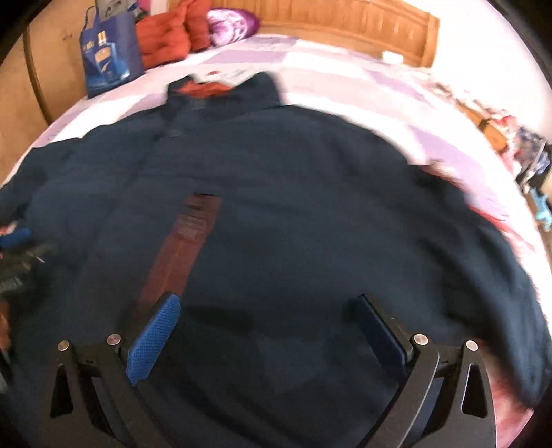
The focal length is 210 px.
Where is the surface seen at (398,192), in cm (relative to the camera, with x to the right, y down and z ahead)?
(11.3, -3.5, 16.1)

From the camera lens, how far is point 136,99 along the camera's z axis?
376 millimetres

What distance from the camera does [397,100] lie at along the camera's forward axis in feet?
1.358

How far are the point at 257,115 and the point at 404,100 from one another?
0.517 meters

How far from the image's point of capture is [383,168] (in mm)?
178

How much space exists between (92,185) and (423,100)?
0.888 metres

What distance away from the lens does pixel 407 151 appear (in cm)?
26.5

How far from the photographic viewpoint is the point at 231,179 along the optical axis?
168 mm

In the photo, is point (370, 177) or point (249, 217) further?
point (370, 177)

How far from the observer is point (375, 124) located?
300 millimetres

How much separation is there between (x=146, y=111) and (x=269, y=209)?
0.979 feet

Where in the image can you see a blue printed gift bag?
(106, 58)

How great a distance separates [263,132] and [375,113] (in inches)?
10.94

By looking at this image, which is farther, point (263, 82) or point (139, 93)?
point (139, 93)

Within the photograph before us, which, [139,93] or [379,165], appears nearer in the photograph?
[379,165]

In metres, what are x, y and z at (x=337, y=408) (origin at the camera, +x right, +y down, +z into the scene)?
(0.037, 0.097, 0.083)

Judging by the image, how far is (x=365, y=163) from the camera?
0.182 m

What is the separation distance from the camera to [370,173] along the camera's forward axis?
175 mm
